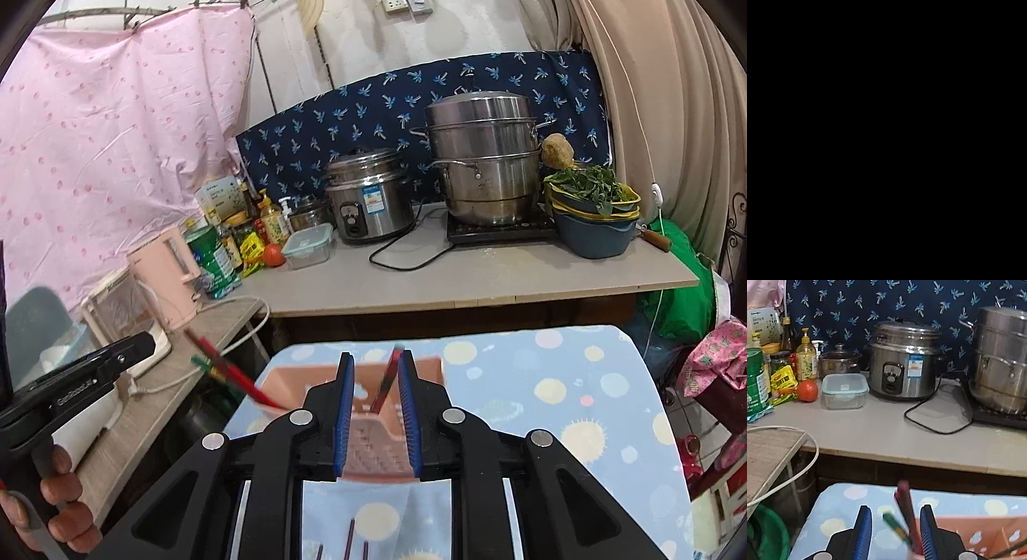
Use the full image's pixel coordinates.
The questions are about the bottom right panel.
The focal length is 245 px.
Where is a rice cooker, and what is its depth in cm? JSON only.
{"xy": [904, 361], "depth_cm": 73.3}
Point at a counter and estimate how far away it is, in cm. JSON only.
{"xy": [894, 436], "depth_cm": 63.8}
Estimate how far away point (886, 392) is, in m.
0.795
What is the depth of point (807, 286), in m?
0.867
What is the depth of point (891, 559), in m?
0.377
